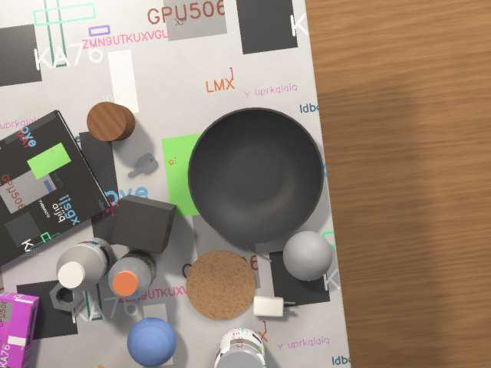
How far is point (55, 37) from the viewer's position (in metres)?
1.153

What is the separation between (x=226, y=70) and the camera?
1.155 metres

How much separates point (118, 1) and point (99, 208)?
283 millimetres

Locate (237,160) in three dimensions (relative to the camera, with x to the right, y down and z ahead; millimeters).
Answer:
(-11, -32, 1157)

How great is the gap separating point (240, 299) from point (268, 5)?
1.328 feet

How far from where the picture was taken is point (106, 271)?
3.638ft

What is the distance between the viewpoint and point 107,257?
1.113 metres

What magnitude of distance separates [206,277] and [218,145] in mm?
183

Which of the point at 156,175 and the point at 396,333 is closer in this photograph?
the point at 156,175

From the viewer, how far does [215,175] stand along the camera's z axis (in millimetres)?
1155

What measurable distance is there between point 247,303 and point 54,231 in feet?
0.926

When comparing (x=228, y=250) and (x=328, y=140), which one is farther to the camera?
(x=328, y=140)

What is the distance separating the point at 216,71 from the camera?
3.789 ft

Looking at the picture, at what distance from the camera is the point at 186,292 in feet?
3.827

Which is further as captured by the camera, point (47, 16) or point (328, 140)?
point (328, 140)

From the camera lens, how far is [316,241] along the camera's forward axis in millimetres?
1110

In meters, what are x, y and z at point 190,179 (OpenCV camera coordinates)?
(-0.073, -0.007, 1.122)
